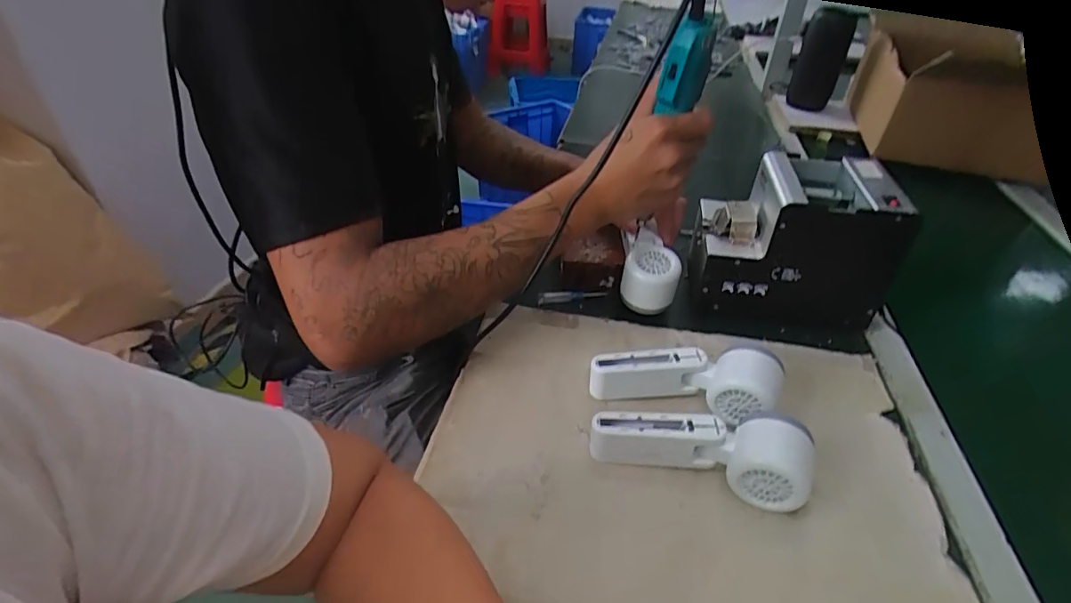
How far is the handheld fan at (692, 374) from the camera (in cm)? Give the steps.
Edges: (589, 385), (783, 385)
Physical size parallel to the image plane ≈ 17.2 cm
Apparent size = 783 - 589 = 194 px
Focal length ≈ 530 px
Depth = focal length * physical size / apparent size = 530 * 17.2 / 194 = 47.0 cm
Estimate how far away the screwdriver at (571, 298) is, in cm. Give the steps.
Edges: (537, 300), (607, 291)
Physical size parallel to the image plane ≈ 7.9 cm
Apparent size = sqrt((607 - 537)^2 + (300 - 291)^2) = 71 px
Depth = focal length * physical size / apparent size = 530 * 7.9 / 71 = 59.0 cm
